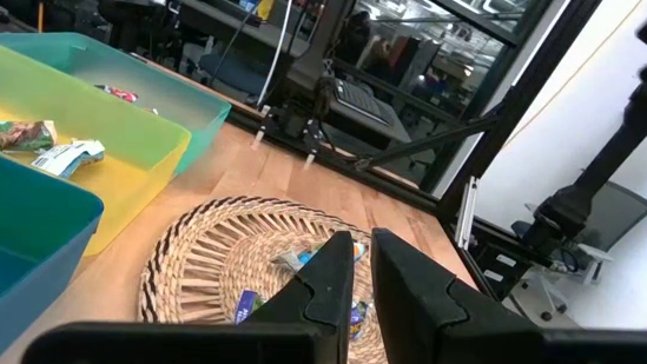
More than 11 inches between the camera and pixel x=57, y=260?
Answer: No
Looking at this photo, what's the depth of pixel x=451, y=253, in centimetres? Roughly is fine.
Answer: 66 centimetres
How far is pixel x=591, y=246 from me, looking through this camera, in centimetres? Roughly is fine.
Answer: 214 centimetres
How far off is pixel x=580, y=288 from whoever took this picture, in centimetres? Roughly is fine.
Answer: 226 centimetres
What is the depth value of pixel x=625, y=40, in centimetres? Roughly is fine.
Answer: 209 centimetres
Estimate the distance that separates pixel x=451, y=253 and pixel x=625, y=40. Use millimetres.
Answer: 2211 millimetres
